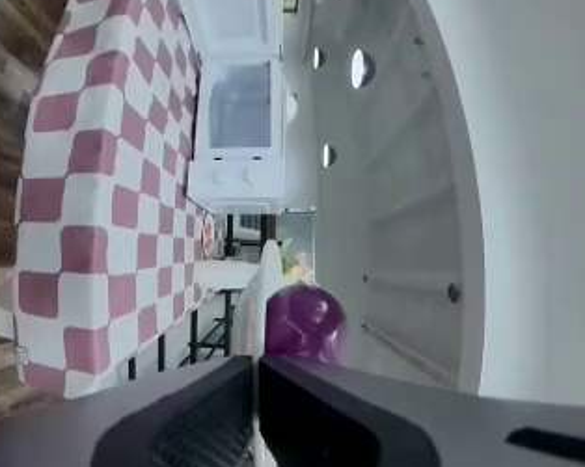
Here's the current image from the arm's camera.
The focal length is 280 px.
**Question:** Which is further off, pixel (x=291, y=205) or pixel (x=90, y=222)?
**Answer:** pixel (x=291, y=205)

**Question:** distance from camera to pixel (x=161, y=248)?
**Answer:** 535 mm

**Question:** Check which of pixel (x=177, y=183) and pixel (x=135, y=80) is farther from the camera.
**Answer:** pixel (x=177, y=183)

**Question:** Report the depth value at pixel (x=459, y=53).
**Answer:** 1577 mm

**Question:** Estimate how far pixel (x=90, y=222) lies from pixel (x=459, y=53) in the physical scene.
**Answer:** 2233 mm

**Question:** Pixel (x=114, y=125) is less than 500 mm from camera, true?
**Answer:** yes

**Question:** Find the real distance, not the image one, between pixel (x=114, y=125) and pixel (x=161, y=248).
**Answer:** 276 mm

